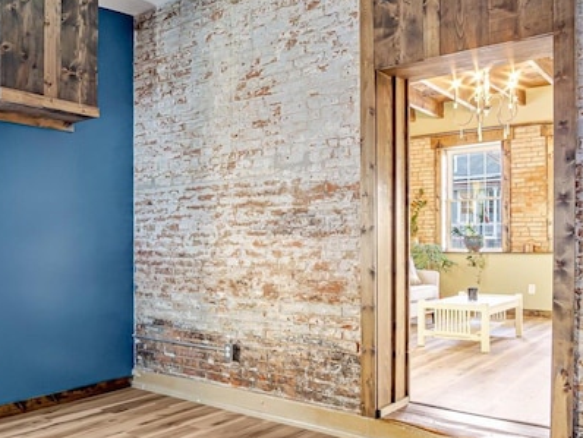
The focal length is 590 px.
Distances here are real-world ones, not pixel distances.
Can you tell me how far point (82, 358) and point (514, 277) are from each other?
6.32m

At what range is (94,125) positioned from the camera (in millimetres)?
4675

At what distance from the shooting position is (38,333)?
13.8 feet

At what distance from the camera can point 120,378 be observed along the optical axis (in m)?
4.77

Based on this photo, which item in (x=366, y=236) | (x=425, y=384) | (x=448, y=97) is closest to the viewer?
(x=366, y=236)

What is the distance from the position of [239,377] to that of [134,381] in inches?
47.8

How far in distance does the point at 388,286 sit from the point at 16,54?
277 centimetres

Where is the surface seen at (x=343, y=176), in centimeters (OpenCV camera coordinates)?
(32, -26, 369)

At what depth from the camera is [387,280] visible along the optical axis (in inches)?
143

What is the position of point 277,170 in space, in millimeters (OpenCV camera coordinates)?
(-98, -324, 4001)

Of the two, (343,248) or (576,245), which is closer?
(576,245)

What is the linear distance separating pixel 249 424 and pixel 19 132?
2617 mm

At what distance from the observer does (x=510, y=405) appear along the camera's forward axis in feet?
12.6

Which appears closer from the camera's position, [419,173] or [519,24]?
[519,24]

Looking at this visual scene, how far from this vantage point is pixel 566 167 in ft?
9.57

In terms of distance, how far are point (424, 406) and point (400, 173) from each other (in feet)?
4.90

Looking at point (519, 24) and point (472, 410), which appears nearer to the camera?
point (519, 24)

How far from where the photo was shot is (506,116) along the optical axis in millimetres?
8683

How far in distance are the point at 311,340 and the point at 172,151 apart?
1.93 meters

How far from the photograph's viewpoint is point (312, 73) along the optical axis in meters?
3.85

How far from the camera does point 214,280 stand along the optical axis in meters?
4.34

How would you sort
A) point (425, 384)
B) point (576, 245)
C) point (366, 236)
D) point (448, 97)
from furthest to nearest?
1. point (448, 97)
2. point (425, 384)
3. point (366, 236)
4. point (576, 245)

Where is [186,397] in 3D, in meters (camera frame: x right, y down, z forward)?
(-0.81, 1.38, 4.43)
